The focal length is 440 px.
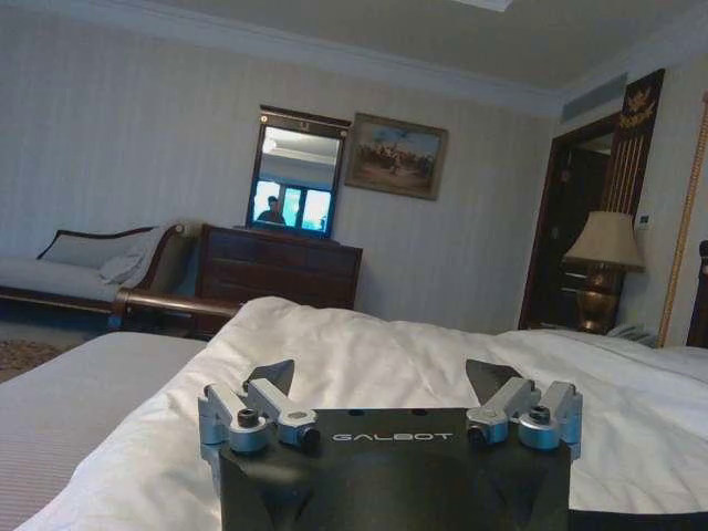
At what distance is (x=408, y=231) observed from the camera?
3717 millimetres

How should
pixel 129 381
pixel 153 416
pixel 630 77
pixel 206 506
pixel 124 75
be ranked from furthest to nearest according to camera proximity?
pixel 124 75 > pixel 630 77 > pixel 129 381 > pixel 153 416 > pixel 206 506

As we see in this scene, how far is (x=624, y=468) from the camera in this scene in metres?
0.682

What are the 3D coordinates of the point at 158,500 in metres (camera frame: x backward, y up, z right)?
(-0.352, -0.187, -0.161)

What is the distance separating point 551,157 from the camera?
3739mm

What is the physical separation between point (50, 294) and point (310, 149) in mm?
2094

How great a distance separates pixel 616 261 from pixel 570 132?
5.128 ft

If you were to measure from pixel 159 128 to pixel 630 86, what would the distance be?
11.147ft

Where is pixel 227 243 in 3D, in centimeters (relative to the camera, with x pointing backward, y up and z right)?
(-308.7, 19.5, -91.1)

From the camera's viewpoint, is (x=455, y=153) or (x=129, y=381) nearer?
(x=129, y=381)

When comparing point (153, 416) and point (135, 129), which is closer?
point (153, 416)

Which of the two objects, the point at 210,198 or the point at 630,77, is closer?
the point at 630,77

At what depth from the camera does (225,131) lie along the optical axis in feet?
11.416

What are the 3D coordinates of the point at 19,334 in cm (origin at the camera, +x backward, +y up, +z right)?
(-270.2, -39.5, -210.2)

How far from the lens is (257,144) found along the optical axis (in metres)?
3.502

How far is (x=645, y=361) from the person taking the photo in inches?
48.85

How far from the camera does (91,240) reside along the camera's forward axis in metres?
3.334

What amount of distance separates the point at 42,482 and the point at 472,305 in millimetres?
3492

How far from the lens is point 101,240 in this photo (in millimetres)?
3339

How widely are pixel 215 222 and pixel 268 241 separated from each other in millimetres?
675

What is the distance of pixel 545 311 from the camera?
3.658 meters

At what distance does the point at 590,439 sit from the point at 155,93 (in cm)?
370.8

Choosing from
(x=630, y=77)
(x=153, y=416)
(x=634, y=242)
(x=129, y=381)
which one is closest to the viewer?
(x=153, y=416)
